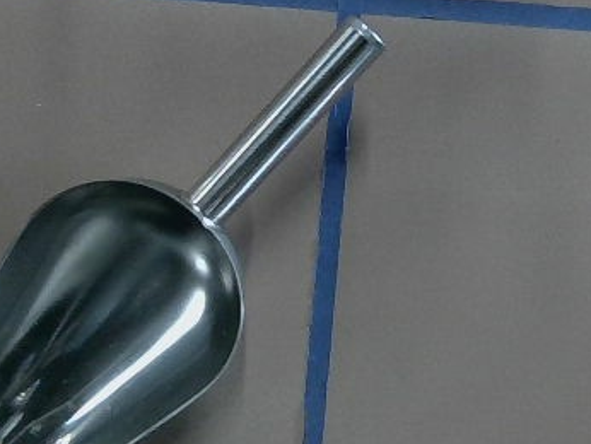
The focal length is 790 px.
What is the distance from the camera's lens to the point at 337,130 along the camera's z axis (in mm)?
346

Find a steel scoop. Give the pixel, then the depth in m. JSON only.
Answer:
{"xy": [105, 330], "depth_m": 0.324}

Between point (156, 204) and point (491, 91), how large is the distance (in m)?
0.153

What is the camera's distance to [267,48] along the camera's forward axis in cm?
34.4

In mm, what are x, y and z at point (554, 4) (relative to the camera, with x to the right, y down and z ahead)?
(112, -94, 342)

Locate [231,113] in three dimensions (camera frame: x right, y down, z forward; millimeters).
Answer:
(-28, -48, 345)

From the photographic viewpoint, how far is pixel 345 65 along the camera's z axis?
29.3 cm

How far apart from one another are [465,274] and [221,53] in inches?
5.69

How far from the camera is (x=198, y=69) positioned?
344 millimetres

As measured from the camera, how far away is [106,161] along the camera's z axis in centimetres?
34.7

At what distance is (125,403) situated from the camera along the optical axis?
1.073 ft

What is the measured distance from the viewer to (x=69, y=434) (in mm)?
332

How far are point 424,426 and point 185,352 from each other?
0.370ft

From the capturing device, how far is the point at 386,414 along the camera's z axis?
0.354m

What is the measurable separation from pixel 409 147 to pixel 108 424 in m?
0.174
